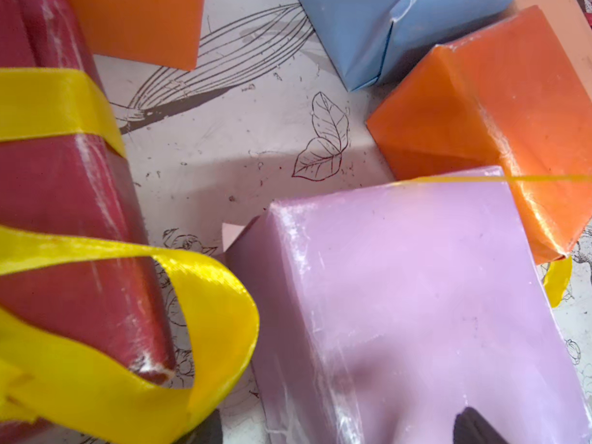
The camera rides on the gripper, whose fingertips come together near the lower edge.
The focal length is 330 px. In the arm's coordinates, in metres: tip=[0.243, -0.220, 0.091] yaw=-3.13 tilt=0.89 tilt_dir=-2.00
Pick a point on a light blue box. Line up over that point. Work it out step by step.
Light blue box: pixel (383, 6)
Spot straight below the gripper: (333, 422)
Offset right in the image ≈ 0.038 m
Offset up in the image ≈ 0.194 m
Image right, in the arm's axes = (cos(yaw), sin(yaw)) = (cos(-3.13), sin(-3.13)) = (-1.000, -0.012)
Image up, in the arm's axes = (-sin(yaw), cos(yaw)) = (0.012, -1.000)
Move = offset right * image right + offset up * image up = 0.038 * (-1.000, -0.012) + 0.194 * (0.012, -1.000) = (-0.036, -0.194) m
Goal = tip + move = (0.243, -0.220) + (-0.036, -0.194) = (0.207, -0.414) m
Length of the move = sqrt((-0.036)^2 + (-0.194)^2) = 0.197 m
Lined up before the move (within 0.02 m)? 0.197 >= 0.02, so no
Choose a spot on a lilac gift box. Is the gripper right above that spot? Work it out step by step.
Lilac gift box: pixel (409, 328)
Spot straight below the gripper: (333, 422)
Offset right in the image ≈ 0.030 m
Offset up in the image ≈ 0.027 m
Image right, in the arm's axes = (cos(yaw), sin(yaw)) = (cos(-3.13), sin(-3.13)) = (-1.000, -0.012)
Image up, in the arm's axes = (-sin(yaw), cos(yaw)) = (0.012, -1.000)
Move = offset right * image right + offset up * image up = 0.030 * (-1.000, -0.012) + 0.027 * (0.012, -1.000) = (-0.030, -0.027) m
Goal = tip + move = (0.243, -0.220) + (-0.030, -0.027) = (0.213, -0.247) m
Length of the move = sqrt((-0.030)^2 + (-0.027)^2) = 0.040 m
Lined up (within 0.02 m)? 0.040 >= 0.02, so no
